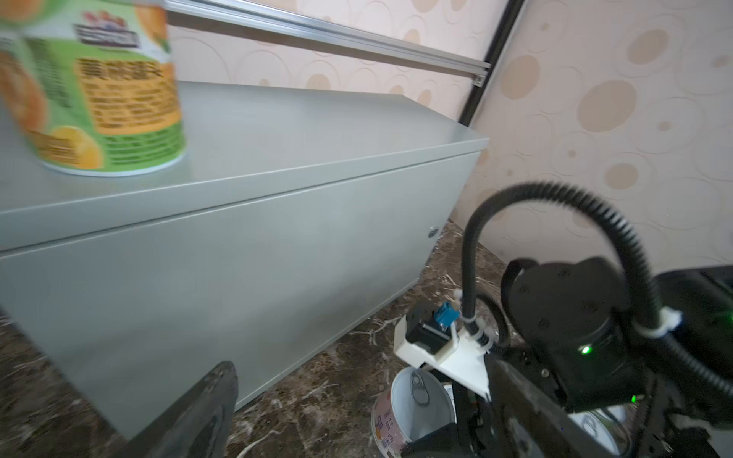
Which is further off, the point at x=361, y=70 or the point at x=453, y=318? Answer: The point at x=361, y=70.
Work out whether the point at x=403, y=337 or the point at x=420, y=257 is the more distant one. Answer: The point at x=420, y=257.
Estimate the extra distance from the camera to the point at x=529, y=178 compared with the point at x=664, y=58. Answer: 9.5 inches.
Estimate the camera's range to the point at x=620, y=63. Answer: 22.5 inches.
